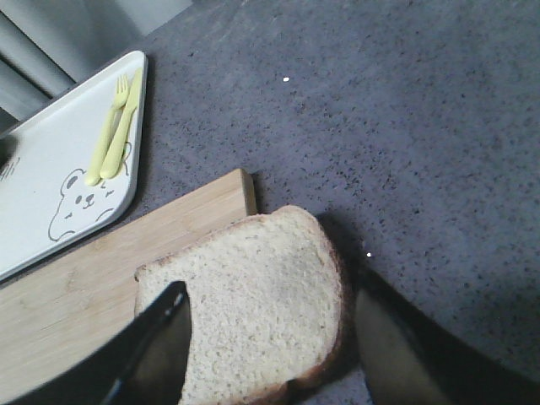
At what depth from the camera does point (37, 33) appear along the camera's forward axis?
0.573m

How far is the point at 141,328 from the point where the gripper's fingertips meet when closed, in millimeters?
42

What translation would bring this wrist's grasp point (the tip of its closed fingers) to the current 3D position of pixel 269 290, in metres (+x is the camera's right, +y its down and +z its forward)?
(-0.002, 0.021, 0.109)

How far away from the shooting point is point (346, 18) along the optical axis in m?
0.371

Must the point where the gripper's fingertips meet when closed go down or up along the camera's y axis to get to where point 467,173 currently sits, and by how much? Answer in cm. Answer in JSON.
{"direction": "up", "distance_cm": 4.3}

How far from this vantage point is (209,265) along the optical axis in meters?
0.256

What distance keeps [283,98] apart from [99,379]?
313mm

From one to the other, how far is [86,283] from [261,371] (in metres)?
0.195

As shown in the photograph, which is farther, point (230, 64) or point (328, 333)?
point (230, 64)

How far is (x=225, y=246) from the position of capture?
257 millimetres

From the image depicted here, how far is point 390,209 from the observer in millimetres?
250

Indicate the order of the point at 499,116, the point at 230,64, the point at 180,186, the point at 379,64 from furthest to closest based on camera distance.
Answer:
the point at 230,64, the point at 180,186, the point at 379,64, the point at 499,116

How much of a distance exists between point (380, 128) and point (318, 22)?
158 mm

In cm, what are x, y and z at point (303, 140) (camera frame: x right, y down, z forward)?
(2.8, -4.0, 31.8)

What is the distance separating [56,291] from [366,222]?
0.266 metres

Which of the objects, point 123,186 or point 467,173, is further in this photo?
point 123,186

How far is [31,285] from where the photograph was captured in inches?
14.77

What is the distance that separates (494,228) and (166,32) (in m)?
0.481

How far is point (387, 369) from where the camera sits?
8.8 centimetres

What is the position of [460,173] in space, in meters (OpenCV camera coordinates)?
(0.110, -0.011, 0.239)

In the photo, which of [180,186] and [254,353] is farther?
[180,186]

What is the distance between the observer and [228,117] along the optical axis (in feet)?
1.262

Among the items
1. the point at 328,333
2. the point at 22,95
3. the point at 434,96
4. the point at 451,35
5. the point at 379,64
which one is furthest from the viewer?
the point at 22,95

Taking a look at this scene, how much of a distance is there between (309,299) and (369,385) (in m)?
0.107

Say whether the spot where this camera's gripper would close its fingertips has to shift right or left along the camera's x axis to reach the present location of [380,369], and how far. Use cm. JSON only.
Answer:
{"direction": "right", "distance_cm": 2.2}

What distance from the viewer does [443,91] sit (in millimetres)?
275

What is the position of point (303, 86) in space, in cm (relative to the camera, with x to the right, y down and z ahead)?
(3.0, -9.0, 35.3)
